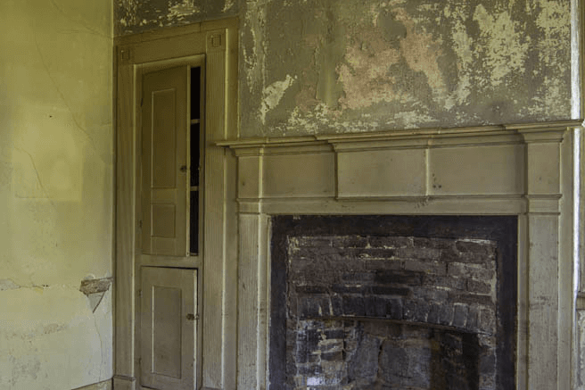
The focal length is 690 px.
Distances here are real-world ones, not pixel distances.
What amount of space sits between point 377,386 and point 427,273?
95 cm

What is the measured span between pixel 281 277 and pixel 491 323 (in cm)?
126

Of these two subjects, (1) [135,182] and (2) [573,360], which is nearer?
(2) [573,360]

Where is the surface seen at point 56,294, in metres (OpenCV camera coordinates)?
(-1.56, 0.66, 4.42)

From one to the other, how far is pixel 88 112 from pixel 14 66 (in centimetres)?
68

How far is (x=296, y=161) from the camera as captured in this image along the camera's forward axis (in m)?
4.37

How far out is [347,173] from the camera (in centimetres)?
419

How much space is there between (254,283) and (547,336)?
169 cm

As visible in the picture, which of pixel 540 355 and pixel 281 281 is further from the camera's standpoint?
pixel 281 281

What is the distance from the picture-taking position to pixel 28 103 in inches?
167

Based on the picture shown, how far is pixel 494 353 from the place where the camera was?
3.87 meters

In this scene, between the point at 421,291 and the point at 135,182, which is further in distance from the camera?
the point at 135,182

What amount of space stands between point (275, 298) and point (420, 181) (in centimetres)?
117

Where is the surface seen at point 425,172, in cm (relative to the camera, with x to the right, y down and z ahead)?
(73, -12, 400)

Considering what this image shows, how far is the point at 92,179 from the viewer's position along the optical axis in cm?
475

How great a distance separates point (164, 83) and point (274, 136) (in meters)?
0.97

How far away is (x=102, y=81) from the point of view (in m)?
4.84

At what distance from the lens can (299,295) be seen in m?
4.37

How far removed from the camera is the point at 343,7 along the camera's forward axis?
4.24 m

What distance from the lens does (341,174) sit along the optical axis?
4.21 meters

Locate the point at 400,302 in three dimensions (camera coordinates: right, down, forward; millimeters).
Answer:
(617, 627, 4125)
